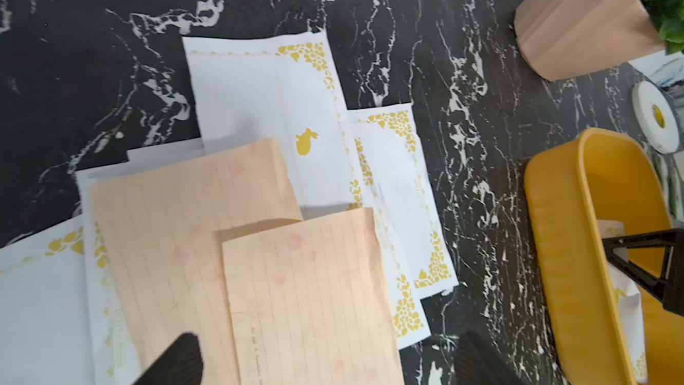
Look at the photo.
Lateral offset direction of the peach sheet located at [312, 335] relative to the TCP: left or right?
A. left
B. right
A.

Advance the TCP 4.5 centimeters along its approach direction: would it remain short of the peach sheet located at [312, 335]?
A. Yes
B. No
A.

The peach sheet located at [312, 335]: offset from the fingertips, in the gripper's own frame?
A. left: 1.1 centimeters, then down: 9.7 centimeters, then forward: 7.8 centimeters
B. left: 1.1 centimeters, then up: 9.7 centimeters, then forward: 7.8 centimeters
A.

